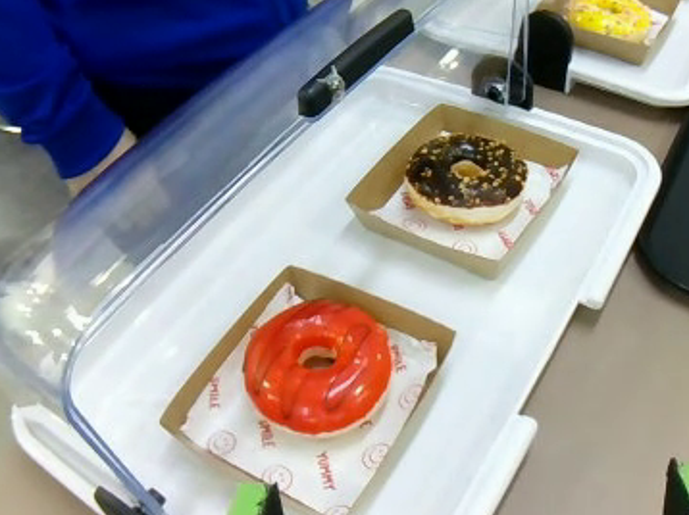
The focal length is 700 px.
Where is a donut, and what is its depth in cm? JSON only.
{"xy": [312, 398], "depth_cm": 40.0}
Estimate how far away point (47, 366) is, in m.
0.262
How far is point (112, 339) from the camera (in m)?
0.465
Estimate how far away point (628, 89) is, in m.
0.617
